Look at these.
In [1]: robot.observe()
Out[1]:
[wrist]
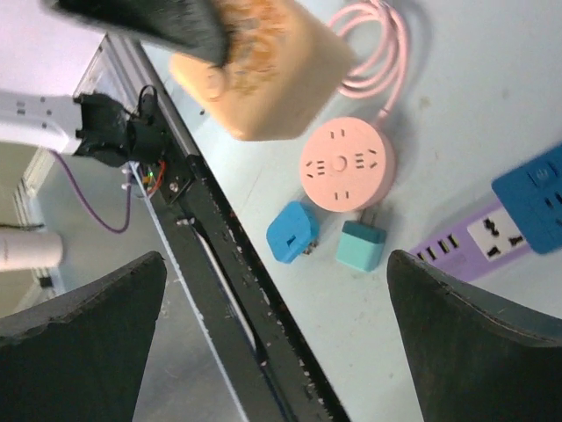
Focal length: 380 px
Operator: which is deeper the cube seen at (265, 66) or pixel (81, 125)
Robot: pixel (81, 125)
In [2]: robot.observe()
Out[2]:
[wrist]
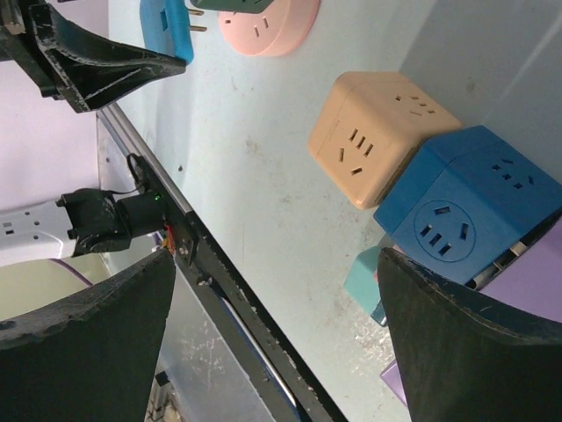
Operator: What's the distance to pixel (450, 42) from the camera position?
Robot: about 214 millimetres
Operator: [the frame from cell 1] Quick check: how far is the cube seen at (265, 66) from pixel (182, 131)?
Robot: about 478 millimetres
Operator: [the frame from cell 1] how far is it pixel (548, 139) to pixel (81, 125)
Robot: about 513 millimetres
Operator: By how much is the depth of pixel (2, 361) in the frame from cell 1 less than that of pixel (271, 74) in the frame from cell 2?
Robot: 273 millimetres
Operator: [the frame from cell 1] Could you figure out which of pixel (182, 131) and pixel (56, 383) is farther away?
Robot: pixel (182, 131)
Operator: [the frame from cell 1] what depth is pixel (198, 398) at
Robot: about 546 millimetres
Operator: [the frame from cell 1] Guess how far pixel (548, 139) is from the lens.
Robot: about 320 millimetres
